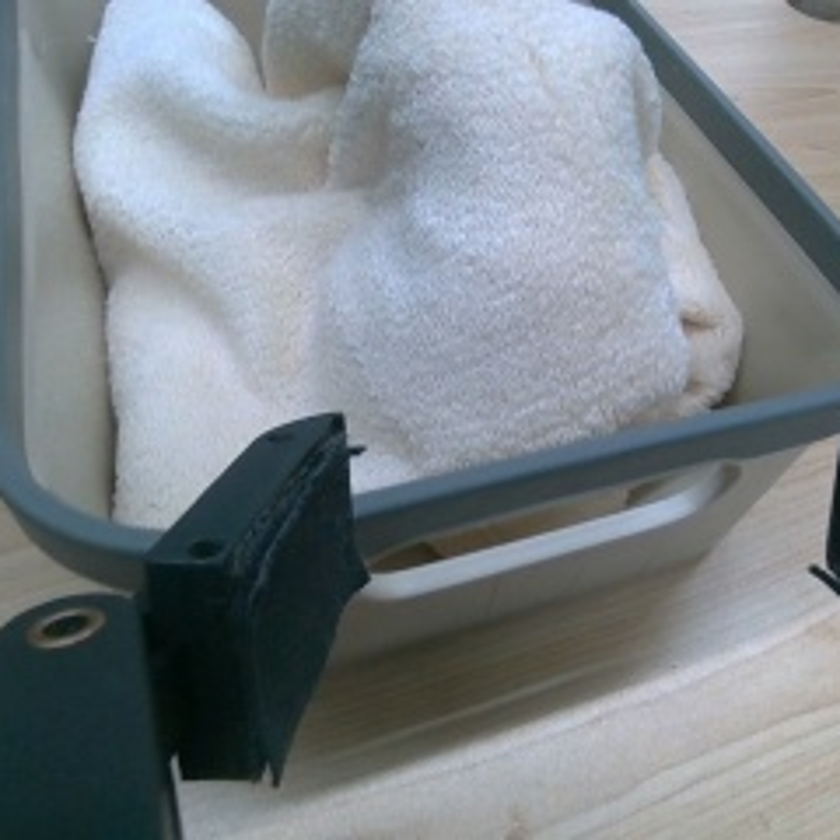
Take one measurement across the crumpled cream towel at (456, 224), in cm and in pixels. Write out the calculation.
Real size ≈ 17.6 cm
Edges: (100, 267), (684, 197)
Size in pixels = sqrt((684 - 100)^2 + (267 - 197)^2) = 588 px
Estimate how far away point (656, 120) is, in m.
0.216
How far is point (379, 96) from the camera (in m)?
0.169
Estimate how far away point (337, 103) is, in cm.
19.8
